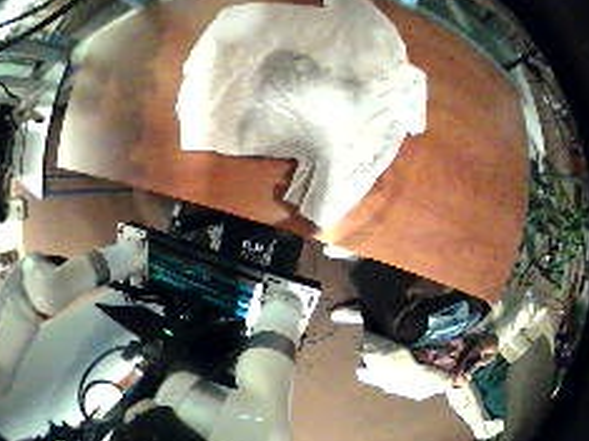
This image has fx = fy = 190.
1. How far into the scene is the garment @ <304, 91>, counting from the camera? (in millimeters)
294 millimeters
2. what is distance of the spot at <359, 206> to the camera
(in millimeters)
323 millimeters
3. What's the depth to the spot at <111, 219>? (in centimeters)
122.4 centimeters
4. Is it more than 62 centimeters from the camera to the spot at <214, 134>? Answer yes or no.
No
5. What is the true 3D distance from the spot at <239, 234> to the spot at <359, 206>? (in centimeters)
57.6 centimeters
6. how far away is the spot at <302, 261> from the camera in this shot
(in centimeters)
108.6 centimeters
